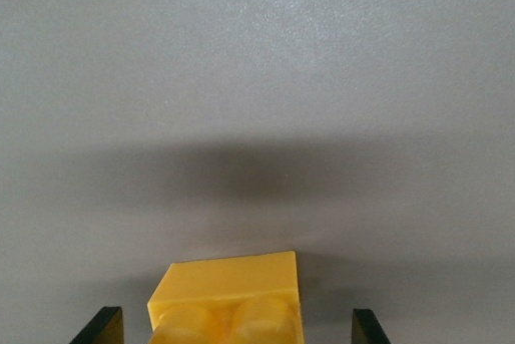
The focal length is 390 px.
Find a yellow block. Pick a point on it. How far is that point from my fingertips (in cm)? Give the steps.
Where the fingertips would meet: pixel (239, 317), depth ~ 16.4 cm
Yellow block: pixel (230, 311), depth ~ 15.3 cm
Ahead = object depth - fingertip depth = 15.3 - 16.4 = -1.1 cm
Right of the fingertips ~ -0.3 cm
Down from the fingertips ~ -0.7 cm
Straight-line distance = sqrt(ahead**2 + right**2 + down**2) = sqrt((-1.1)**2 + (-0.3)**2 + (-0.7)**2) = 1.3 cm
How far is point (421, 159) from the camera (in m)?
0.178
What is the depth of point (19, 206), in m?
0.188
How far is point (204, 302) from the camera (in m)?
0.154
